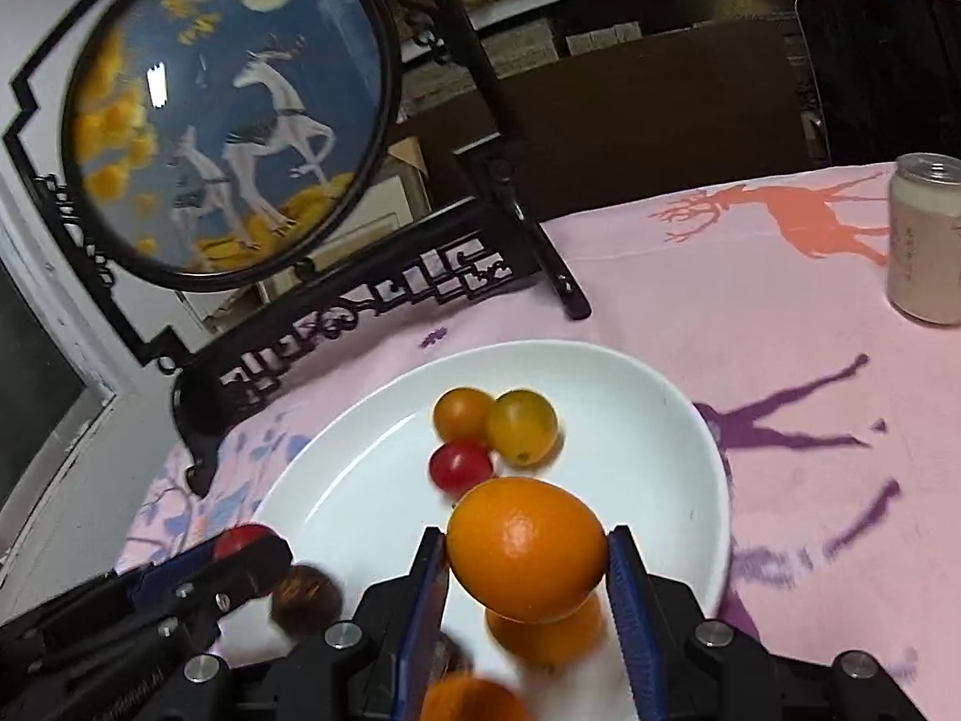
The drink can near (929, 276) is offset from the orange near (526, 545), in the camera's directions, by 8.7 inches to the right, 4.2 inches up and 3.7 inches forward.
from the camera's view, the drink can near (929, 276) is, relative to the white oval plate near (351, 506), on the right.
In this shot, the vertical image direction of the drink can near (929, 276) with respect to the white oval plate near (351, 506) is up.
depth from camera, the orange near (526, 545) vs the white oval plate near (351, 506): closer
